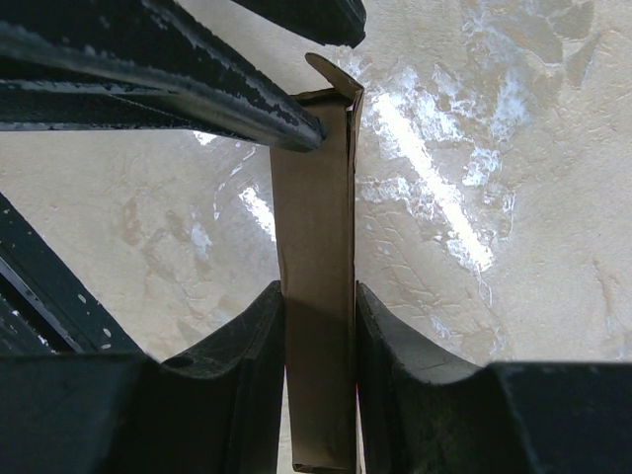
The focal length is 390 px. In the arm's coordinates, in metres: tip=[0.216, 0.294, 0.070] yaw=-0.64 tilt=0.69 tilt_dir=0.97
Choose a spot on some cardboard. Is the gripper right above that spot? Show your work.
Cardboard: at (312, 183)
Spot straight below the gripper: (320, 289)
Gap right in the picture: about -0.001 m
Gap up in the picture: about 0.042 m
Picture right, in the arm's axes = (cos(yaw), sin(yaw)) = (cos(-0.64), sin(-0.64)) = (0.802, -0.597)
Picture up, in the arm's axes = (-sin(yaw), cos(yaw)) = (0.597, 0.802)
Move = gap right * picture right + gap up * picture up = -0.001 * (0.802, -0.597) + 0.042 * (0.597, 0.802) = (0.024, 0.034) m
New position = tip + move = (0.216, 0.294) + (0.024, 0.034) = (0.240, 0.328) m
Distance to move = sqrt(0.024^2 + 0.034^2) = 0.042 m
Lined up (within 0.02 m)? 0.042 >= 0.02, so no
